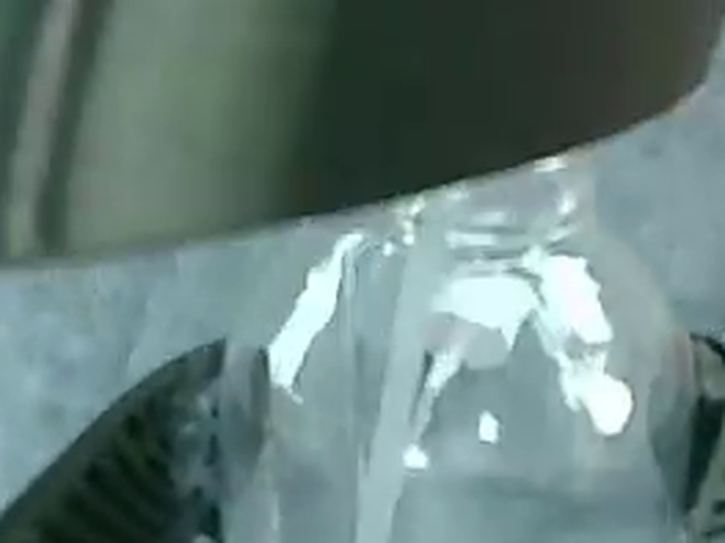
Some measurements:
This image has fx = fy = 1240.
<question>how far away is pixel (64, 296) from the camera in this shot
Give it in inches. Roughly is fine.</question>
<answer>11 in</answer>
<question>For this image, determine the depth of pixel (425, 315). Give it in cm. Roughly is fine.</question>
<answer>11 cm</answer>
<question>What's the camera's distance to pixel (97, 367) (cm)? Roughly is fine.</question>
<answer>28 cm</answer>
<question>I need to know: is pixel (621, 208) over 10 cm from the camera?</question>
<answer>Yes</answer>
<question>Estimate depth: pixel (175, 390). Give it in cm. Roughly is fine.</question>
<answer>11 cm</answer>
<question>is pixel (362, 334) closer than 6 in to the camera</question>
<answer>Yes</answer>
